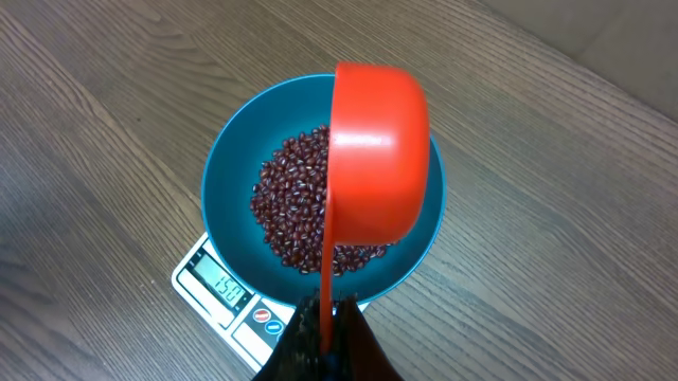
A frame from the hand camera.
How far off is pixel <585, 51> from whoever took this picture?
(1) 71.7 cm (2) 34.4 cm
2
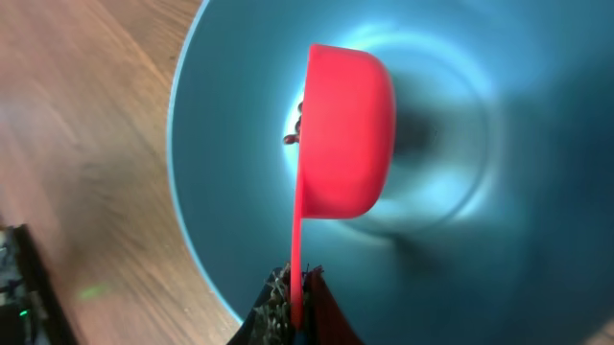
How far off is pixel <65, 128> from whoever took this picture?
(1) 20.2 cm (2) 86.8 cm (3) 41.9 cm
3
